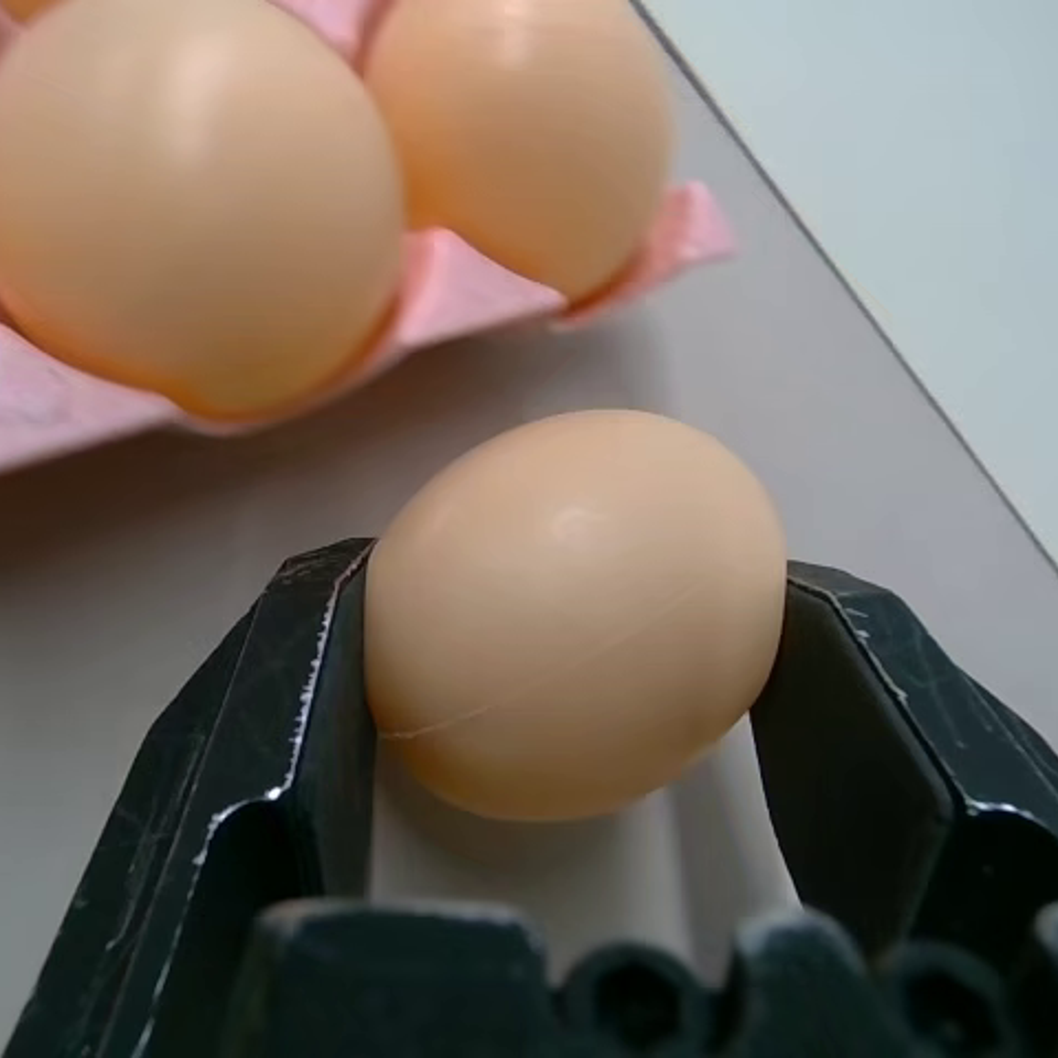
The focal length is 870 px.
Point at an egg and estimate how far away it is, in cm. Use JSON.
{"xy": [576, 605], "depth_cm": 7.6}
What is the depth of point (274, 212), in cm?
7.4
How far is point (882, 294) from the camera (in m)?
0.18
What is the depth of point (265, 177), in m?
0.07
